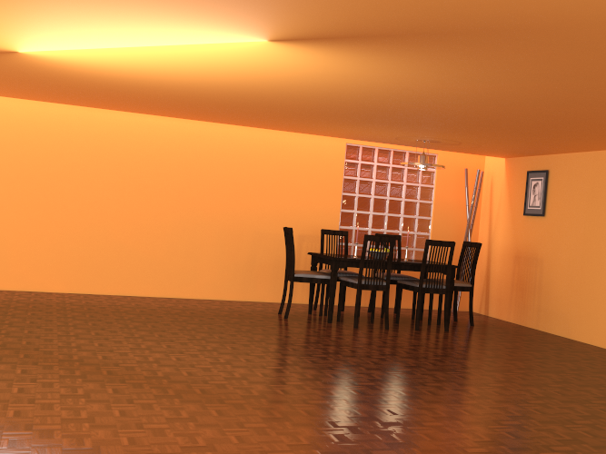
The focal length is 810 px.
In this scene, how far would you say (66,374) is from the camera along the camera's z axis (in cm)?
419

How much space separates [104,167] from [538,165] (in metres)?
4.23

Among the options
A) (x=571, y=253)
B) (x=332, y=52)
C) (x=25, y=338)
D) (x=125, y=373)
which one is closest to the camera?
(x=332, y=52)

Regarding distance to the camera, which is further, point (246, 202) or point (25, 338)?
point (246, 202)

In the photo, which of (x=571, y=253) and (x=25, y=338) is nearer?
(x=25, y=338)

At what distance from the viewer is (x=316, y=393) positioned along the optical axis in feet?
13.7

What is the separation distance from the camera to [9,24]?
3.98 m

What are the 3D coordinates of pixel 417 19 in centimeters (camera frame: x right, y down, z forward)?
(45, -81, 313)

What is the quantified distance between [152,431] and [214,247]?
16.0ft

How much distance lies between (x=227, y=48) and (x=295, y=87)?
1.08 m

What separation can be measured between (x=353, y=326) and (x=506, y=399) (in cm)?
257

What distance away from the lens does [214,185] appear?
26.5 feet

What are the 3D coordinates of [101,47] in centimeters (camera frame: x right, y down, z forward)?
(-107, -96, 437)

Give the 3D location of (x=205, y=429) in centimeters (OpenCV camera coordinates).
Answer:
(-40, 83, 333)

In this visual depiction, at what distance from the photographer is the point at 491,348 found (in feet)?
20.5

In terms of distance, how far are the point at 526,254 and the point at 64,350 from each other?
16.0 ft

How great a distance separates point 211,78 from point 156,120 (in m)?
2.96

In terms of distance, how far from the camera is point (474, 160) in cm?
891

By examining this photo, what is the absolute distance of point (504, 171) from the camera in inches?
336

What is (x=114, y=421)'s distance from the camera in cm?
336

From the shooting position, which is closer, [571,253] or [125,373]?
[125,373]

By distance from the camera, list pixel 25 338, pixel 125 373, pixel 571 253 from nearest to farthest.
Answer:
pixel 125 373
pixel 25 338
pixel 571 253

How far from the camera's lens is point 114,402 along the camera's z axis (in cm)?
368
